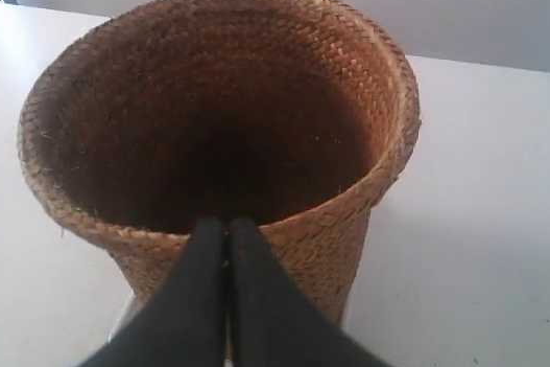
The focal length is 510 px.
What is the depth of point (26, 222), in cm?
56.7
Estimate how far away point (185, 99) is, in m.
0.484
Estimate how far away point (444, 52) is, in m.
1.236
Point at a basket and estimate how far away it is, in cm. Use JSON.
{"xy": [261, 104], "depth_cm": 49.4}
